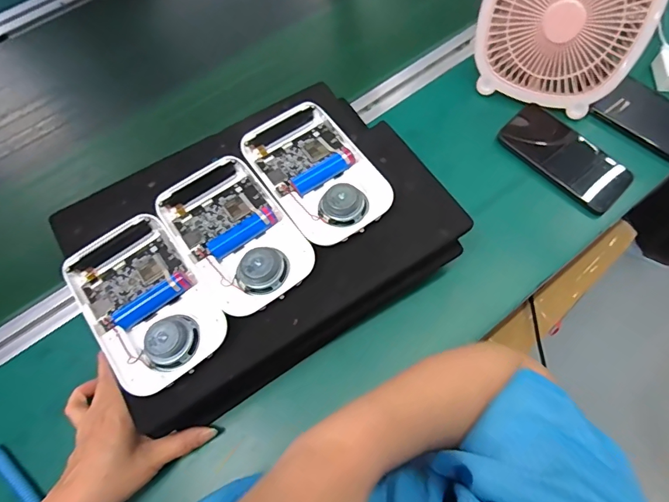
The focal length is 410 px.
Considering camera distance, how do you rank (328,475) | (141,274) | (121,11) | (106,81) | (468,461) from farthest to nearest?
(121,11)
(106,81)
(141,274)
(468,461)
(328,475)

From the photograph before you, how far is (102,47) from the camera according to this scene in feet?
2.03

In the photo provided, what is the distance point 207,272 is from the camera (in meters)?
0.38

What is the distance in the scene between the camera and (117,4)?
663mm

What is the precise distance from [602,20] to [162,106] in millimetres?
541

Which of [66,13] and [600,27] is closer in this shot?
[600,27]

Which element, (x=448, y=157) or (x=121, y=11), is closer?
(x=448, y=157)

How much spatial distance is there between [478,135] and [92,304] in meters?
0.47

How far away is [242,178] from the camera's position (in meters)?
0.43

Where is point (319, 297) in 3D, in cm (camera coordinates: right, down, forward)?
(-1.2, 4.2, 37.1)

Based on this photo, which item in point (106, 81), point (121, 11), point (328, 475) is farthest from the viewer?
point (121, 11)

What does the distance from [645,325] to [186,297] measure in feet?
4.54

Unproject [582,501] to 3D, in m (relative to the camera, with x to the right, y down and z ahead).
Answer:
(0.131, 0.132, 0.200)

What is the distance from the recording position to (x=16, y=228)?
1.717ft

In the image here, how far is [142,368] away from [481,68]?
0.51 m

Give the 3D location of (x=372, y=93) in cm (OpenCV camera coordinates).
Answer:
(5.4, -21.2, 57.2)

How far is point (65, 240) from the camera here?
423 mm

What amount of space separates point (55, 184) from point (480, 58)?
547 millimetres

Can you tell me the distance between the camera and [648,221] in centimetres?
105.3

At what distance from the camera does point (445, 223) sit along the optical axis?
0.38 metres

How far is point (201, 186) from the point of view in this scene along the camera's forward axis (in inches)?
16.67

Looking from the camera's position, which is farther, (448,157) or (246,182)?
(448,157)

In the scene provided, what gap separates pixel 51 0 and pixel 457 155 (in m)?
0.63
